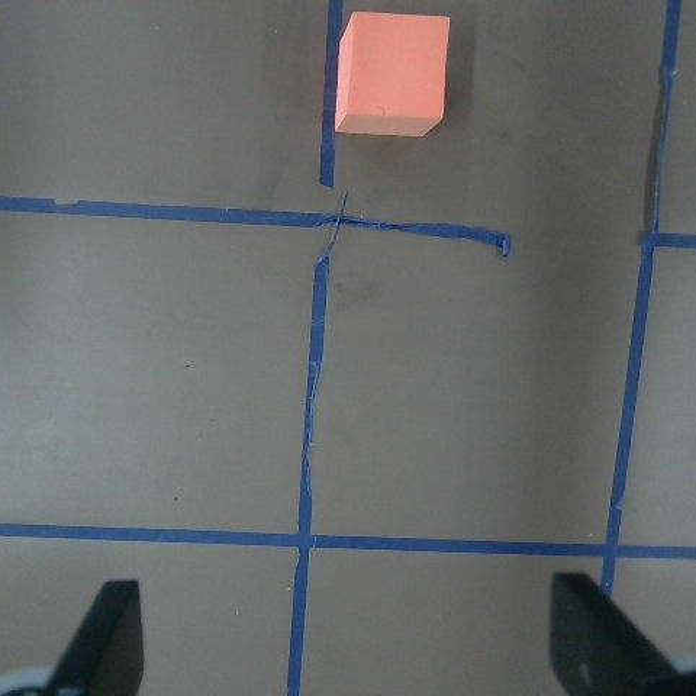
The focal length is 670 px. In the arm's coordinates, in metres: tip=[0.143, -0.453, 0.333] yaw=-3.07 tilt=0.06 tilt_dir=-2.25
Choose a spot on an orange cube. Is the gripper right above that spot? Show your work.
Orange cube: at (393, 54)
Going straight down, the gripper lands at: (292, 402)
Offset right in the picture ≈ 0.063 m
Offset up in the picture ≈ 0.223 m
Picture right, in the arm's axes = (cos(yaw), sin(yaw)) = (cos(-3.07), sin(-3.07)) = (-0.997, -0.072)
Picture up, in the arm's axes = (-sin(yaw), cos(yaw)) = (0.072, -0.997)
Move = offset right × picture right + offset up × picture up = 0.063 × (-0.997, -0.072) + 0.223 × (0.072, -0.997) = (-0.047, -0.227) m
Target = tip + move = (0.143, -0.453) + (-0.047, -0.227) = (0.096, -0.680) m
Length of the move = √((-0.047)² + (-0.227)²) = 0.232 m
Lined up (within 0.02 m)? 0.232 ≥ 0.02, so no
